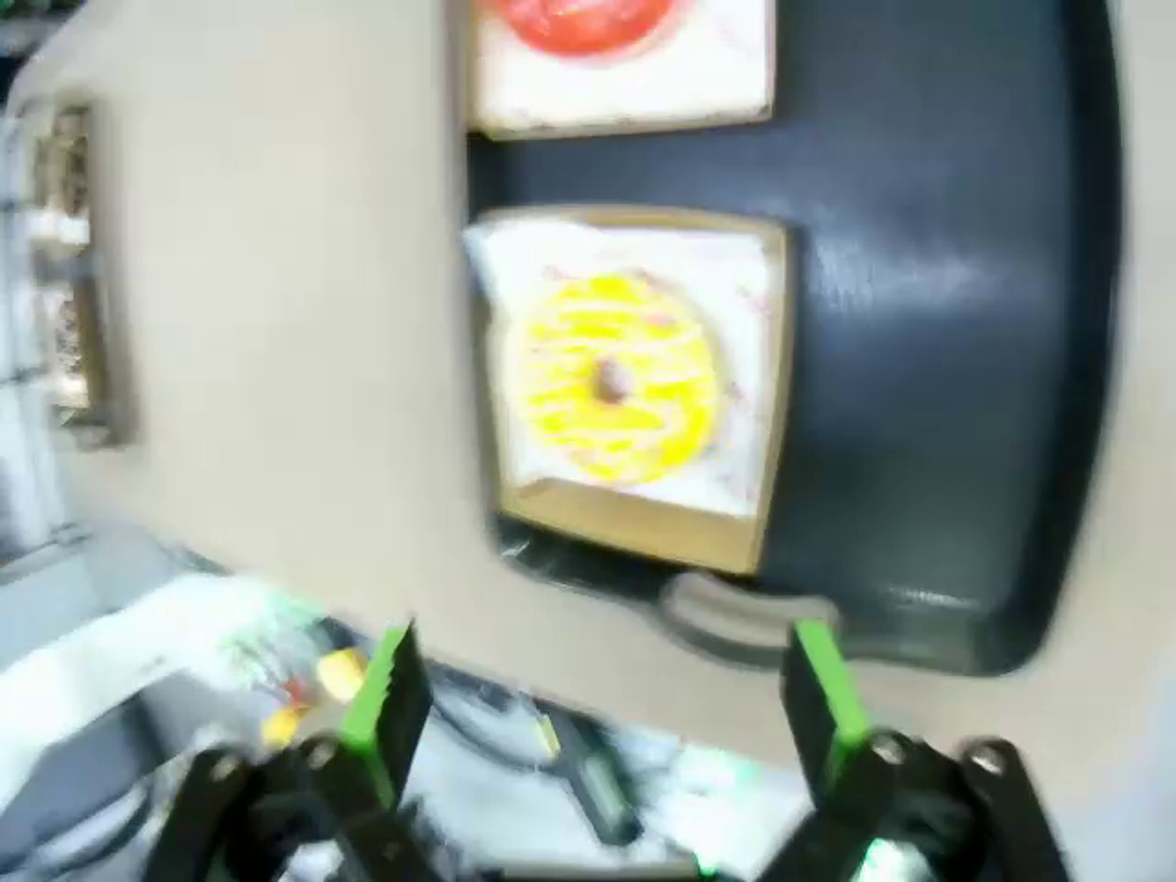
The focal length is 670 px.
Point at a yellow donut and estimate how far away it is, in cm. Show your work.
Location: (618, 366)
Opposite edges: (610, 274), (624, 481)
Span in pixels = √((624 - 610)² + (481 - 274)²) = 207 px
Actual span ≈ 8.9 cm
Distance from the camera = focal length × actual span / span in pixels = 670 × 8.9 / 207 = 28.8 cm
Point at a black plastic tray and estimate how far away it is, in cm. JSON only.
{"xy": [938, 155], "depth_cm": 22.0}
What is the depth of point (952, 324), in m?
0.239
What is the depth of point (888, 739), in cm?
9.0
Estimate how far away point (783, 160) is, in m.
0.248
